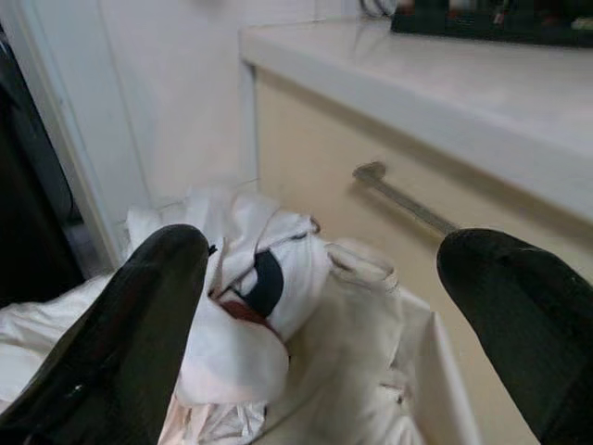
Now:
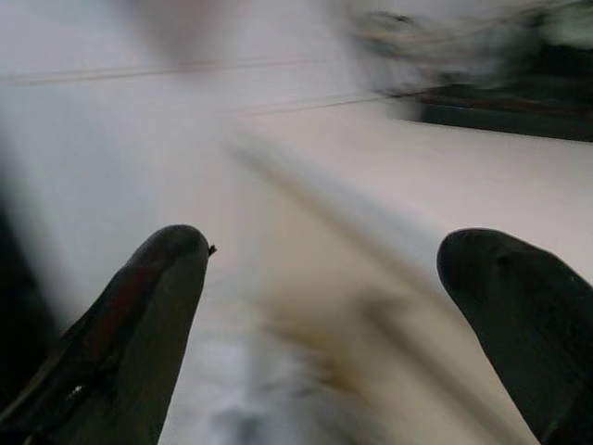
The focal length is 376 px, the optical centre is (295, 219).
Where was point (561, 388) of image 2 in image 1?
on the gripper
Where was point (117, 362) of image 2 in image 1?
on the gripper
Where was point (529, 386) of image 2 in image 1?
on the gripper
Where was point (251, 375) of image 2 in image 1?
[208, 212]
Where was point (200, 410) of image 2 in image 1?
hidden
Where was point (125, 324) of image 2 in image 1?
on the gripper
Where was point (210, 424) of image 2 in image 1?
hidden
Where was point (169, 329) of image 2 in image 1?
on the gripper
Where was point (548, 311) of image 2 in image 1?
on the gripper
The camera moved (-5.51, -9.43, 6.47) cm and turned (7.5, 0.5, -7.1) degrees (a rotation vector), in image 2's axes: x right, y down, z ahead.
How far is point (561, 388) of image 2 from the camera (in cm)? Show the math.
Same point in image 1: it moves with the camera, so can't triangulate
Depth ≈ 6.3 cm
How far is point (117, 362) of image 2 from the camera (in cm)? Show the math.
Same point in image 1: it moves with the camera, so can't triangulate
Depth ≈ 5.7 cm
